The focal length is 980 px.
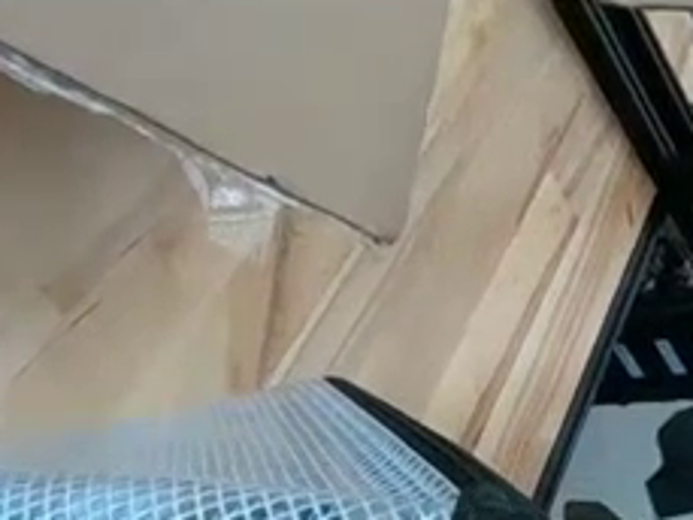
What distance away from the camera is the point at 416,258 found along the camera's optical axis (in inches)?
21.80

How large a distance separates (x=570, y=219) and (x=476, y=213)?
0.349ft

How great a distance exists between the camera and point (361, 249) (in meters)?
0.526

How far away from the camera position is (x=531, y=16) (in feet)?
2.230

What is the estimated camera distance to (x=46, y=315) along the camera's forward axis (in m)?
0.396

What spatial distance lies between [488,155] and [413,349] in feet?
0.489

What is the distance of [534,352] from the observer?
620 mm

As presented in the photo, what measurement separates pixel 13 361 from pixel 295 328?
5.59 inches

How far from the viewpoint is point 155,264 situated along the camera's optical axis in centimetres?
43.5

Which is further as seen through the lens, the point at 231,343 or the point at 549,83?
the point at 549,83

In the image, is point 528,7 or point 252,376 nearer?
point 252,376

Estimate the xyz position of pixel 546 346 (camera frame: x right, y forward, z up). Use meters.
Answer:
(0.131, 0.630, -0.056)

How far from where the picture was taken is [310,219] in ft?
1.648

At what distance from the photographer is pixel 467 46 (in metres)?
0.622

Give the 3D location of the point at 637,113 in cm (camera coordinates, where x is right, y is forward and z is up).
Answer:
(22.1, 73.7, 11.1)

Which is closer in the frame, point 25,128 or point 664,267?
point 25,128

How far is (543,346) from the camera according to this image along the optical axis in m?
0.627

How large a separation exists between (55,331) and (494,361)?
0.920 feet

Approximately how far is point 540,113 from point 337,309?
9.65 inches

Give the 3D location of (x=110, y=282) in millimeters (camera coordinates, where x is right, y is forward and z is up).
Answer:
(-96, 418, -10)

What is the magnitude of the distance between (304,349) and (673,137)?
0.414 meters
